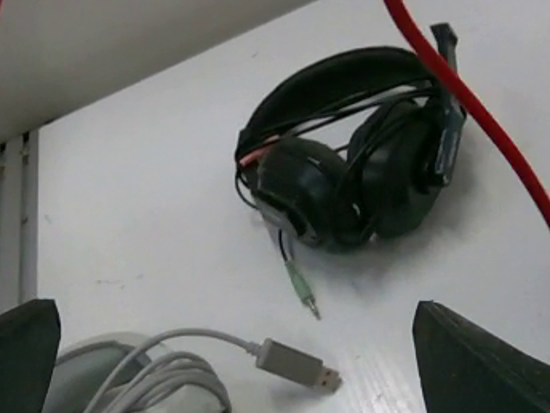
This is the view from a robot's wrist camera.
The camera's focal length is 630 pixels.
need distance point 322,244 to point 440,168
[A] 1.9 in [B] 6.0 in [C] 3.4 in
C
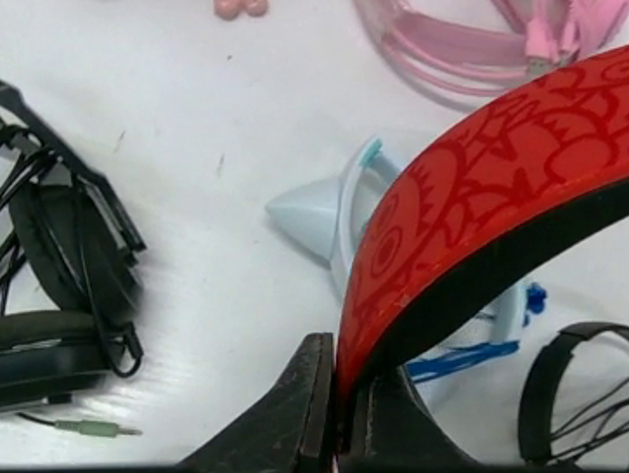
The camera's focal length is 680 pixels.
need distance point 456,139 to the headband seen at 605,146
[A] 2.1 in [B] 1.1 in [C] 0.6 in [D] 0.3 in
B
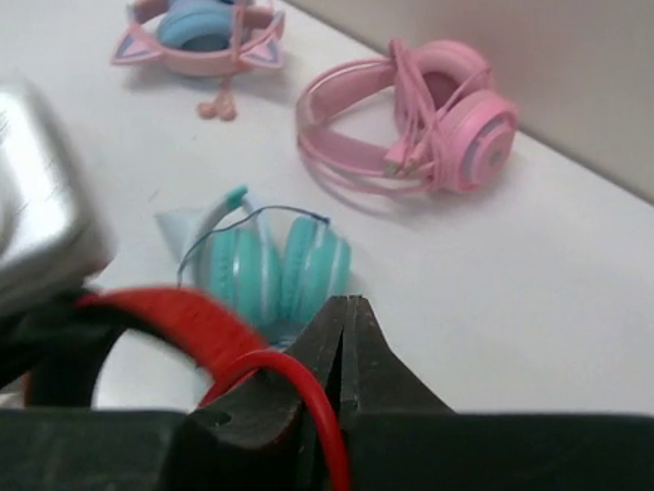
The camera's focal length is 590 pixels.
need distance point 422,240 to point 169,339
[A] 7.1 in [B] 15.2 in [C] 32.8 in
B
